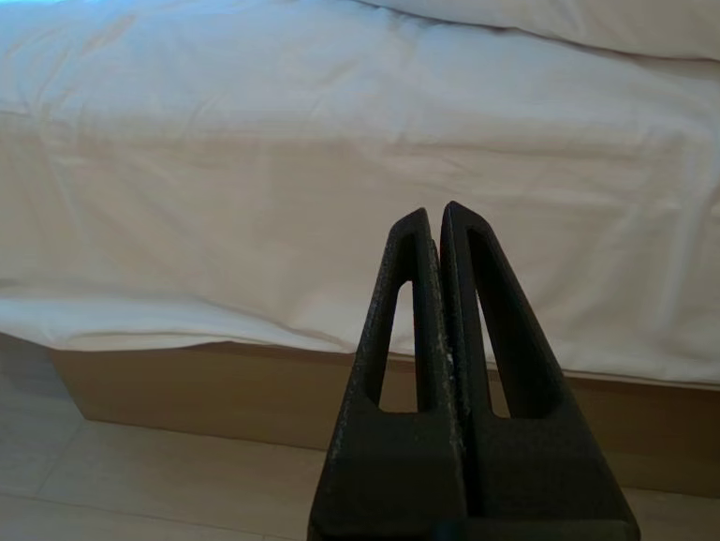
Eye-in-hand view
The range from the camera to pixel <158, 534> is 816 mm.
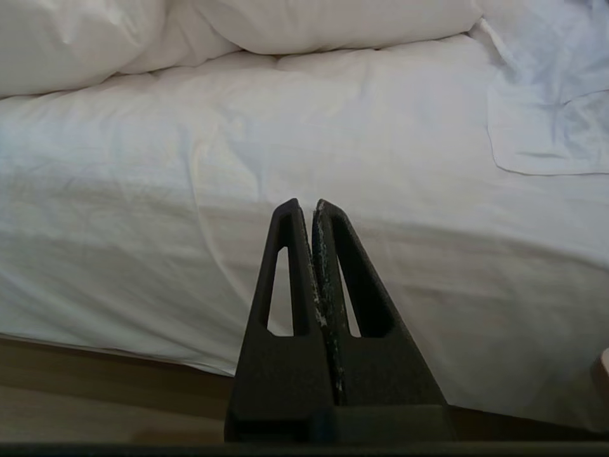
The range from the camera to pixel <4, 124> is 427 mm.
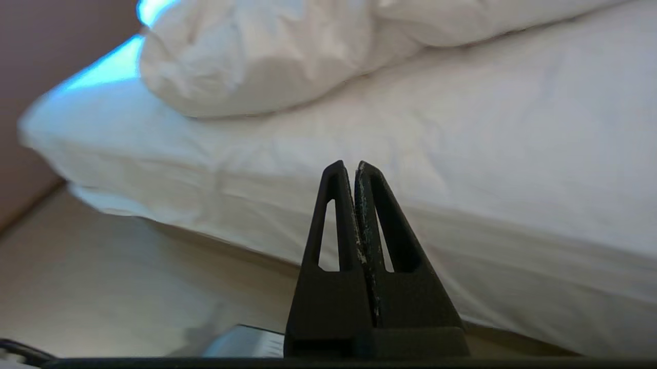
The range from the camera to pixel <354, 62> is 550 mm.
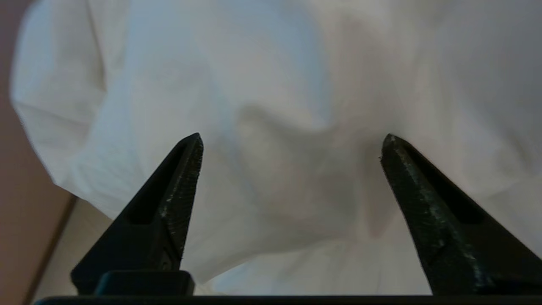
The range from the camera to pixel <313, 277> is 238 mm.
